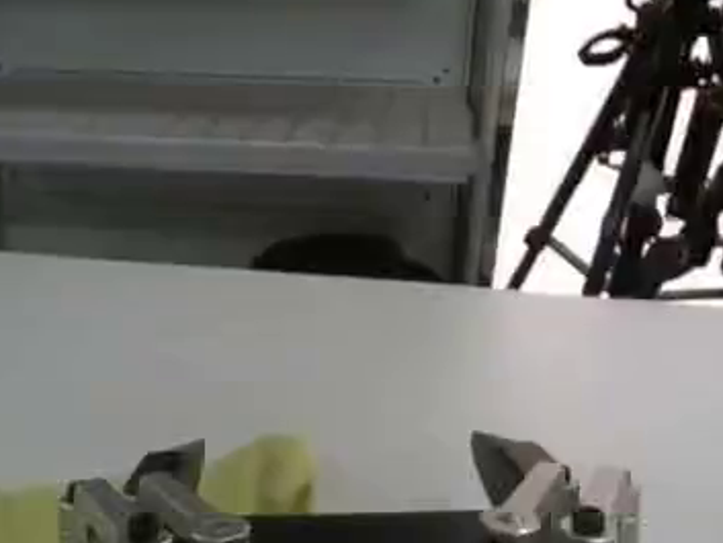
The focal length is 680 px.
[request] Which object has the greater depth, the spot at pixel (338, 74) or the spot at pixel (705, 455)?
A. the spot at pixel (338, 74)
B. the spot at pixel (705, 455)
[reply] A. the spot at pixel (338, 74)
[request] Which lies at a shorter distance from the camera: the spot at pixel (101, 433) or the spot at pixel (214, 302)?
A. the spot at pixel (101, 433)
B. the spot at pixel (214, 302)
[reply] A. the spot at pixel (101, 433)
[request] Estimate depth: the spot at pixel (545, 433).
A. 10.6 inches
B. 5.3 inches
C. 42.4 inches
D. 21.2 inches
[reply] A. 10.6 inches
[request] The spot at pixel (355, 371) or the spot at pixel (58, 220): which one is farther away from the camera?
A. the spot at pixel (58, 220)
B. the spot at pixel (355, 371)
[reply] A. the spot at pixel (58, 220)
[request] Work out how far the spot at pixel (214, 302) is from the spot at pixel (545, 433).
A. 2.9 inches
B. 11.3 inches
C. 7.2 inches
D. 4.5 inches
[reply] C. 7.2 inches
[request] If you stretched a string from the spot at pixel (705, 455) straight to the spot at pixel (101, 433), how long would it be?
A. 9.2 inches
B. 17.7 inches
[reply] A. 9.2 inches
